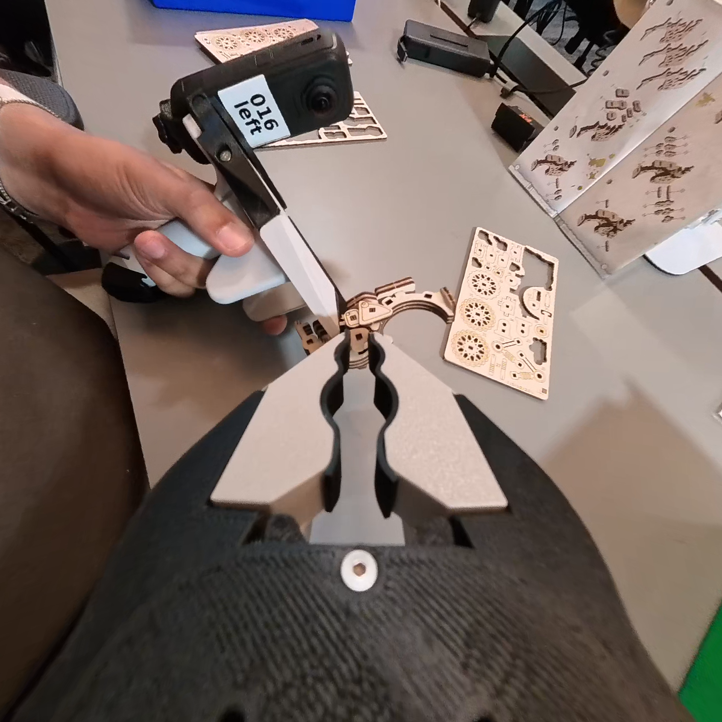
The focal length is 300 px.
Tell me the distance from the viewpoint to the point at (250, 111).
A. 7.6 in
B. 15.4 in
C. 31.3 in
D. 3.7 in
A
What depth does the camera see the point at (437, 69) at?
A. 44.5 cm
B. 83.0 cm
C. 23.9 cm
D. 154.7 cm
A
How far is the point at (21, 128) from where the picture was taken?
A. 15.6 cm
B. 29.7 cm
A
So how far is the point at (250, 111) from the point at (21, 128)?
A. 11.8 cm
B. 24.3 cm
A
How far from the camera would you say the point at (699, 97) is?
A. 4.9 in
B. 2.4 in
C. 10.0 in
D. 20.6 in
C
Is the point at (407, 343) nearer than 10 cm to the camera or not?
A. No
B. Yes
A
